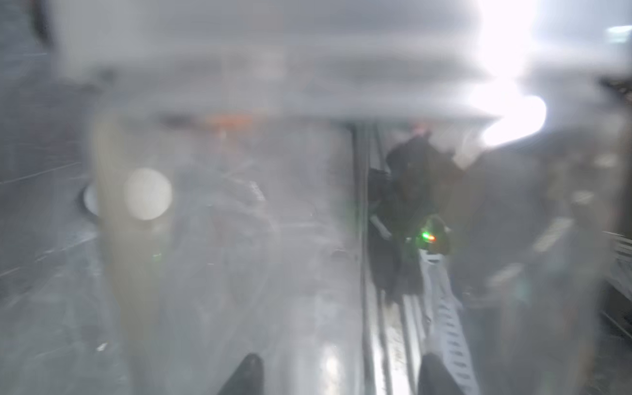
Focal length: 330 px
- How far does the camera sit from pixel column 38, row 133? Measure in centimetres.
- 39.8 centimetres
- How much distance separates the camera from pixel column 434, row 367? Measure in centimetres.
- 12.6 centimetres
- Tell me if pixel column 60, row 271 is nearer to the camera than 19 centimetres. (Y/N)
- N
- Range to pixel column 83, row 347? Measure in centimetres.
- 28.3 centimetres
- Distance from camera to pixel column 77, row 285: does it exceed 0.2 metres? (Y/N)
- Y
